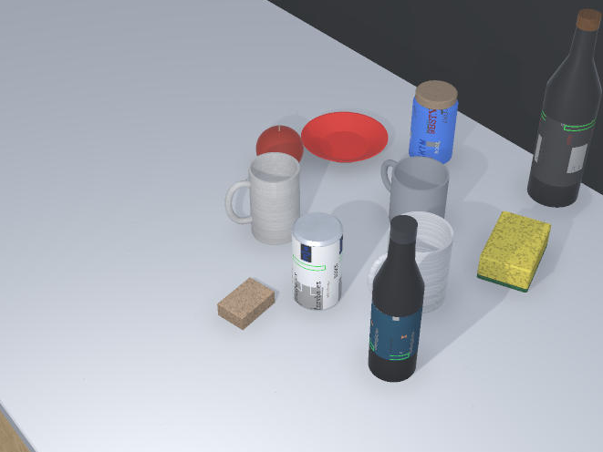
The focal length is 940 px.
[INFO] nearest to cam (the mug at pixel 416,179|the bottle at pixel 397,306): The bottle
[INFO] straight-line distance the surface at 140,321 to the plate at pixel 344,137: 1.6 feet
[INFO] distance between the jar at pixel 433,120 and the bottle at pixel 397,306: 1.5 feet
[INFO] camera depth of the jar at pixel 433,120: 4.7 feet
